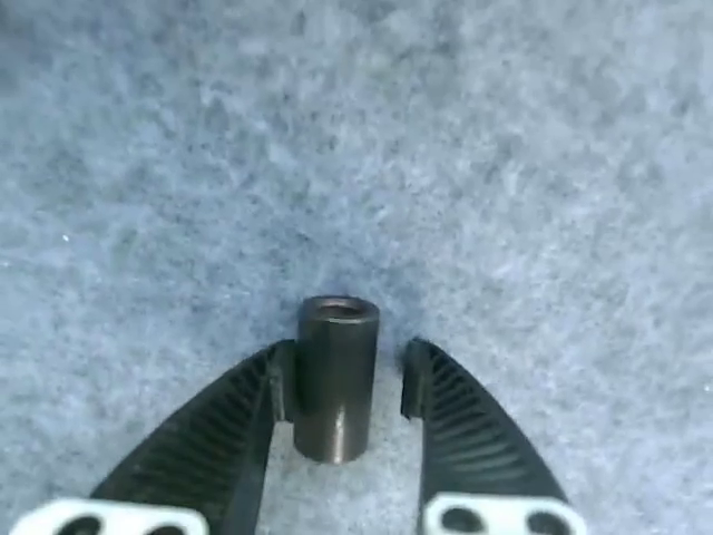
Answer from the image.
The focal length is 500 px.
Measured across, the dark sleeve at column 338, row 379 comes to 0.7 inches.
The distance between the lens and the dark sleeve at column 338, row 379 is 4.6 inches.
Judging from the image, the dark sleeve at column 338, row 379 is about 1.6 inches long.
